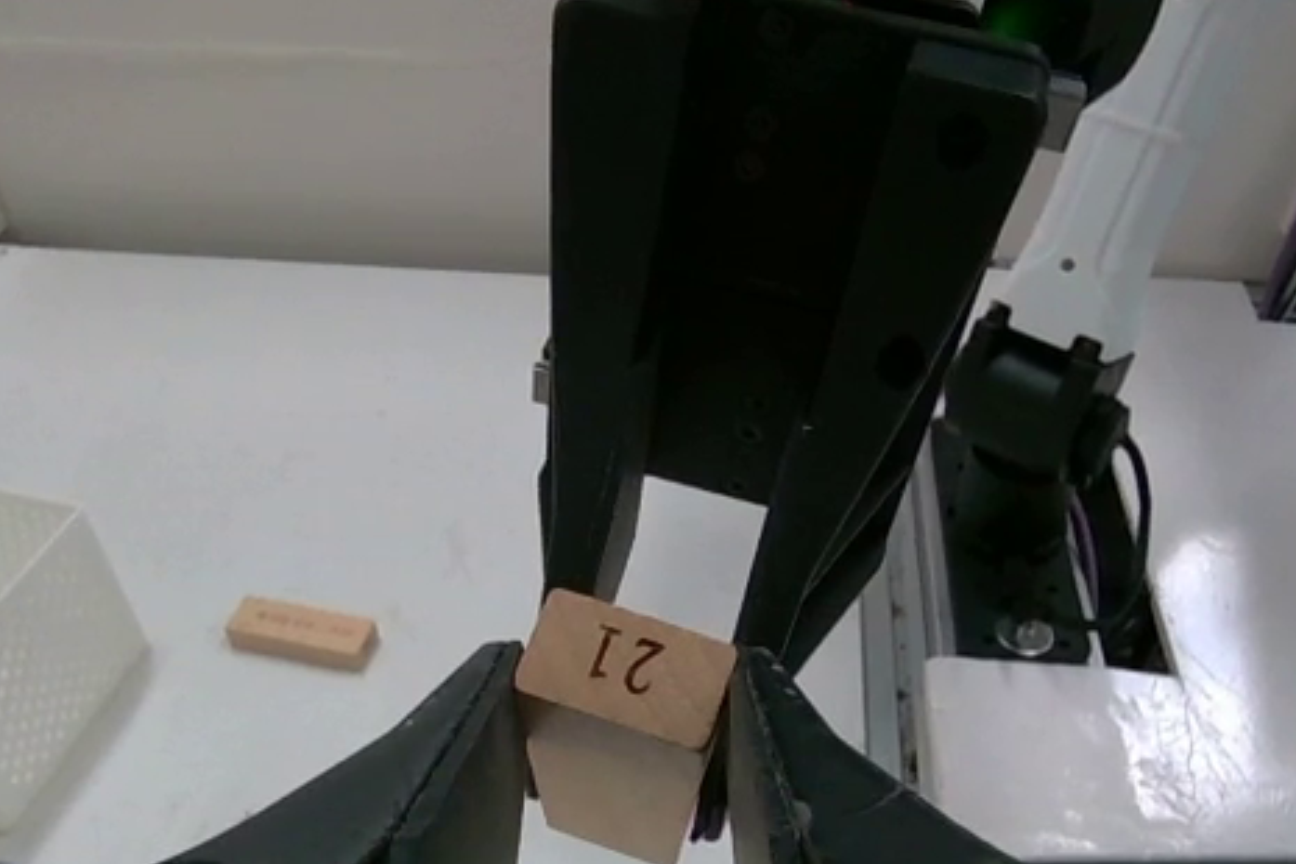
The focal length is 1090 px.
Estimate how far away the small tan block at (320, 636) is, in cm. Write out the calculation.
True size ≈ 7.8 cm
Endpoints: (230, 620), (370, 646)
Apparent size = √((370 - 230)² + (646 - 620)²) = 142 px
Distance = focal length · true size / apparent size = 1090 · 7.8 / 142 = 59.9 cm
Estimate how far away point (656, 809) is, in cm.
15.7
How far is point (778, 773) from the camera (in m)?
0.098
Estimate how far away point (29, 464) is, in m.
0.674
